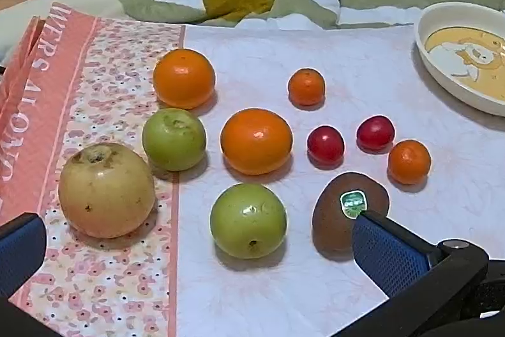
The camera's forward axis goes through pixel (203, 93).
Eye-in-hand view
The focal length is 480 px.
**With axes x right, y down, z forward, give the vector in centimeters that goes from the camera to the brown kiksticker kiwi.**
(11.0, 6.0, 32.7)

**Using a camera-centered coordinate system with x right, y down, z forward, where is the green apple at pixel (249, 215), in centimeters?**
(3.4, 7.2, 31.6)

